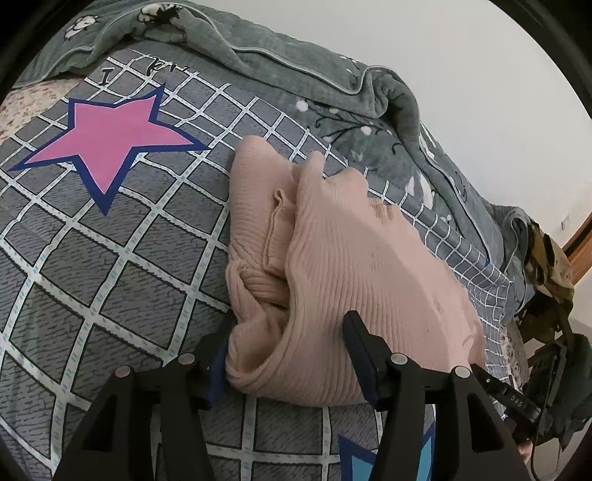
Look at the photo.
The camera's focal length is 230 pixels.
Q1. I'd like to know how much farther the grey-green floral quilt at (296, 74) is than the grey checked bedsheet at (111, 259) from where the camera is.
A1. Roughly 172mm.

Q2. How much further from the lens than the pink ribbed knit sweater at (352, 266) is point (412, 154)?
A2. Point (412, 154) is farther by 213mm.

Q3. What's the distance from my viewpoint to point (277, 89)?
A3. It's 265mm away.

Q4. From where this photo was taken, how far away is point (419, 228)?
A4. The depth is 383mm.

Q5. Give the depth of point (356, 262) relative to the camera.
A5. The camera is 144mm from point (356, 262).

Q6. Please give distance of the grey checked bedsheet at (111, 259) from the pink ribbed knit sweater at (352, 266).
A6. 137mm

Q7. How far is point (470, 223) from me, looking through this camera?
A7. Approximately 406mm.

Q8. Estimate the camera's range to point (473, 286).
A8. Maybe 445mm.

